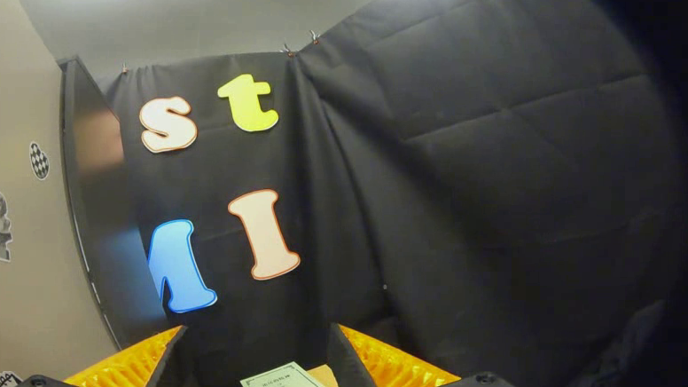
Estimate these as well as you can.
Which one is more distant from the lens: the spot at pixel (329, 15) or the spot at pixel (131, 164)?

That's the spot at pixel (329, 15).

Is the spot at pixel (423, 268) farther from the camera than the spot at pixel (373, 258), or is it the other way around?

The spot at pixel (373, 258) is further.

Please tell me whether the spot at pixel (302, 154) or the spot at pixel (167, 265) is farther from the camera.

The spot at pixel (302, 154) is further away.

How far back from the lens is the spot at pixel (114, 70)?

Looks like 70.1 cm.

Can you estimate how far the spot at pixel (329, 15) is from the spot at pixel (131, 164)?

Best guess: 106.5 cm.

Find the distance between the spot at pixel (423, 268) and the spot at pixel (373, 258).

I get 19.6 cm.

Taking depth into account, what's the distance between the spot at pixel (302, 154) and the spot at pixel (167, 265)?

Roughly 60.7 cm in a straight line.

